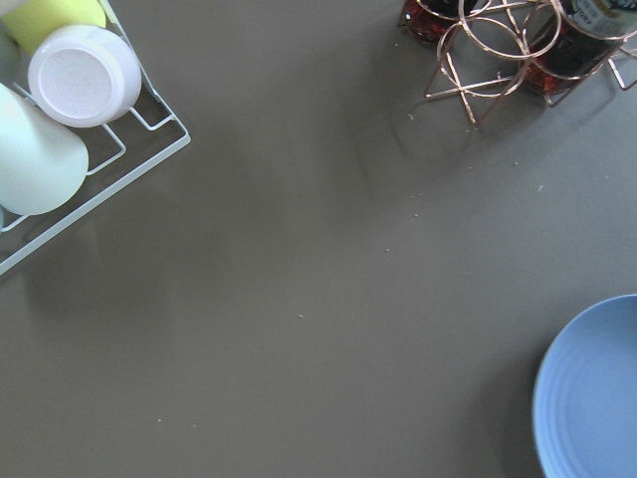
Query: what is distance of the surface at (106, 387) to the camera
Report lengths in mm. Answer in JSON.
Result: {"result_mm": 397}
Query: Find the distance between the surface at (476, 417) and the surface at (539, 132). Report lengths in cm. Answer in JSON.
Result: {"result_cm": 29.4}
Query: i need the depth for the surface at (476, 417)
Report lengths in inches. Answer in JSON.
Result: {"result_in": 16.2}
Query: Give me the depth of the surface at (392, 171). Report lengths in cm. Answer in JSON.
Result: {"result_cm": 46.2}
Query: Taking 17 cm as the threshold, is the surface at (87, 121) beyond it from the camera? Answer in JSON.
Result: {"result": true}
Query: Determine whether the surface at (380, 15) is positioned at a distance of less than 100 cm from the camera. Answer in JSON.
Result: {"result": true}
